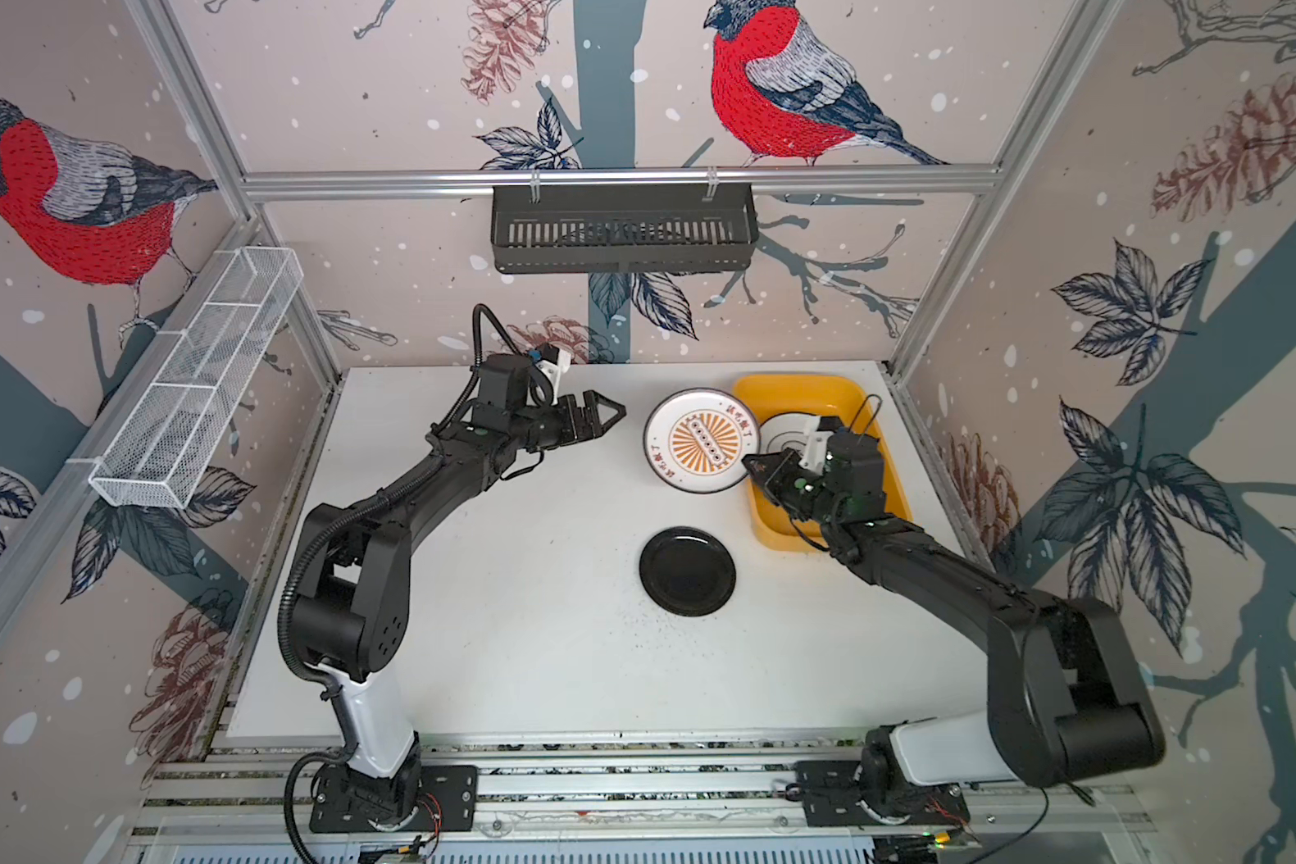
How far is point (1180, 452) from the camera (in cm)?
65.9
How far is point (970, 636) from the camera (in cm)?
52.2
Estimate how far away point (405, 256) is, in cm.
107.2
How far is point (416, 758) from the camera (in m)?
0.677
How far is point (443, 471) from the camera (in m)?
0.620
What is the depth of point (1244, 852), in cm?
62.1
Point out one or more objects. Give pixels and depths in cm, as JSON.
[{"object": "black hanging wire basket", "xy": [546, 229], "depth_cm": 107.8}]
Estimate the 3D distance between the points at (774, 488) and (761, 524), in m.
0.134
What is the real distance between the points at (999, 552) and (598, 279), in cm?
82.5
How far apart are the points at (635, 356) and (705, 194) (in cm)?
39.9
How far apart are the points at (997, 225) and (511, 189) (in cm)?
79.6
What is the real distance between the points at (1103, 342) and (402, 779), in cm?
99.2
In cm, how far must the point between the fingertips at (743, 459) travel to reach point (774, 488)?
10.5
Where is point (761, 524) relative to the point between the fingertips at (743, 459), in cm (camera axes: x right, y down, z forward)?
3.2, 10.1, 1.5
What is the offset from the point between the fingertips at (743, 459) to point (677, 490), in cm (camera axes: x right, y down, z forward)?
-10.2, 4.6, -0.8
